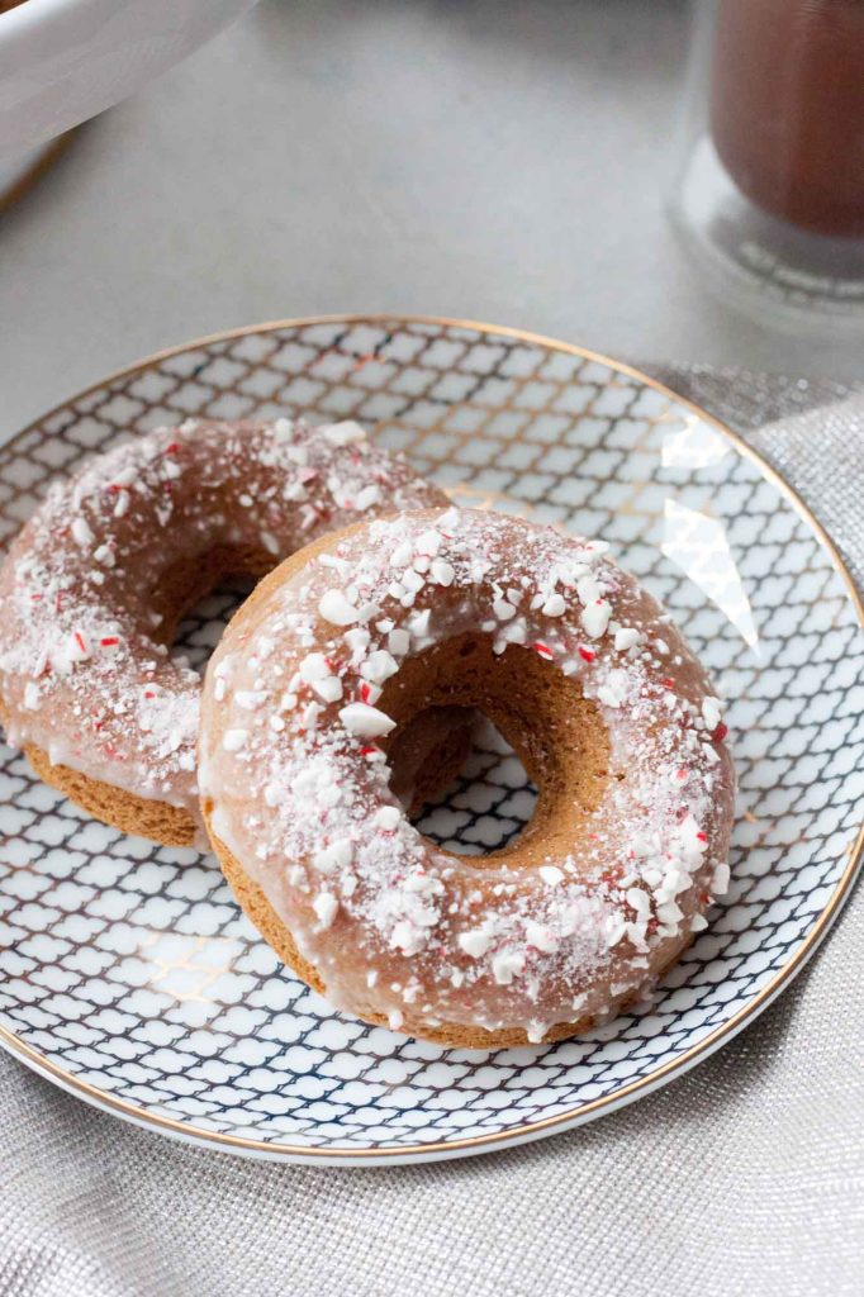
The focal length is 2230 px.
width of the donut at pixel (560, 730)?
approx. 3.1 inches
